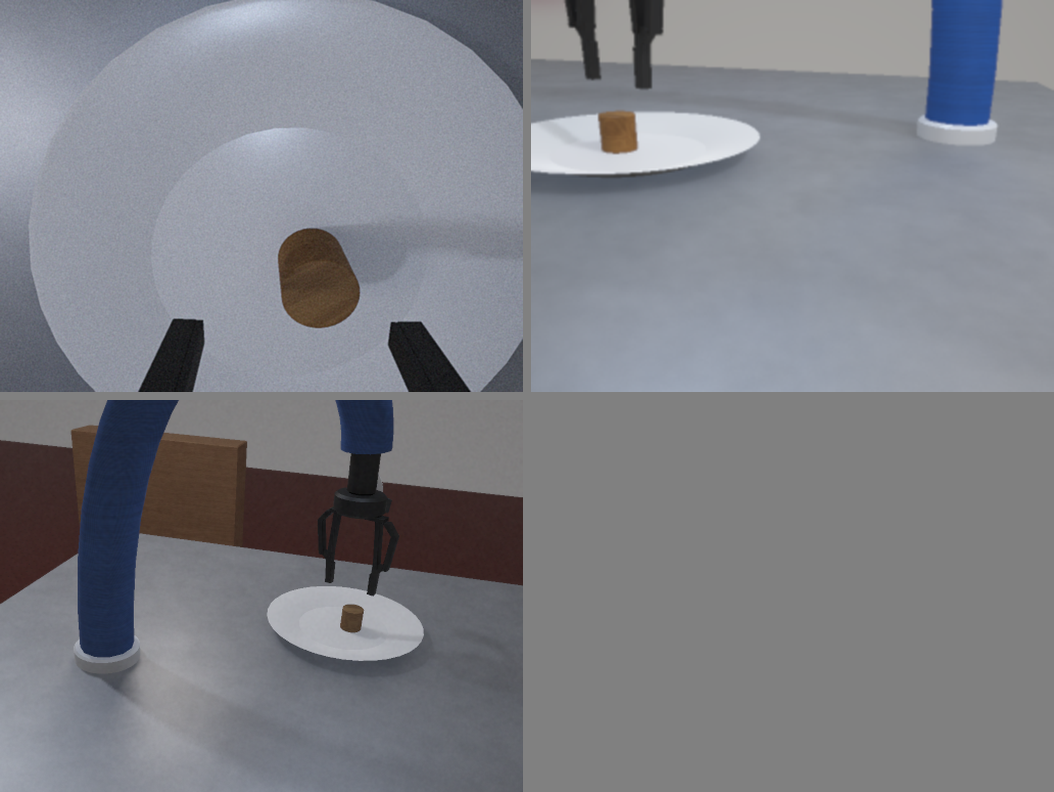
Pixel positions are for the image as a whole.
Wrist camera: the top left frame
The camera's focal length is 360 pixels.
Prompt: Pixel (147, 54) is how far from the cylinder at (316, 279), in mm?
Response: 115

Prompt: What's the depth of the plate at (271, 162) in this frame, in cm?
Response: 17.3

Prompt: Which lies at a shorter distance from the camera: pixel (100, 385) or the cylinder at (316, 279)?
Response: cylinder at (316, 279)

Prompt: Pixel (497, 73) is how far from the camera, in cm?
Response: 16.5

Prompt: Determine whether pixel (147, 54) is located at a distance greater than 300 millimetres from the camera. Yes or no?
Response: no

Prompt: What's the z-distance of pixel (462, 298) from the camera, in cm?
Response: 18.9

